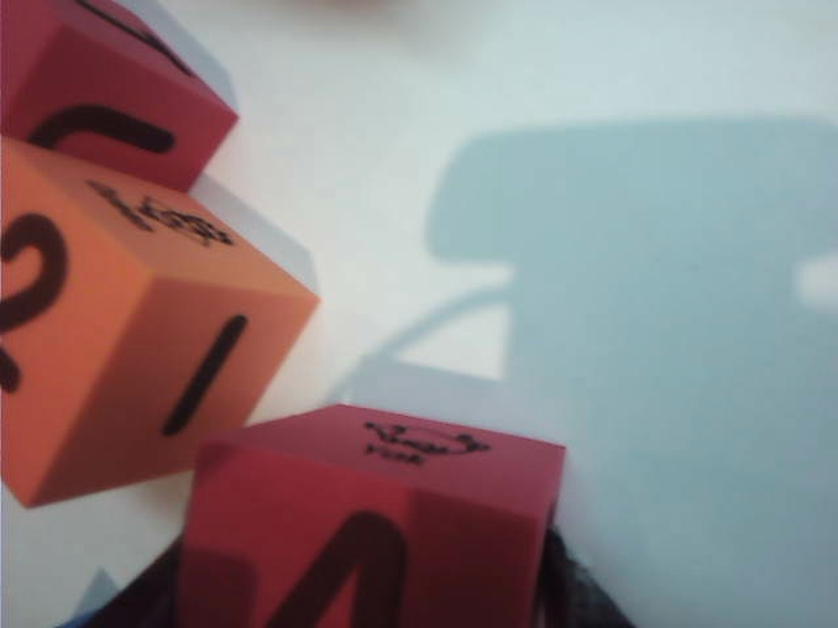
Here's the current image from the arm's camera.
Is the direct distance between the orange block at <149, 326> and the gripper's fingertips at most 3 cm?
no
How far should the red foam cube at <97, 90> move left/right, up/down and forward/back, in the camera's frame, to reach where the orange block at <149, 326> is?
right by 2.0 cm, then down by 4.8 cm, then back by 2.0 cm
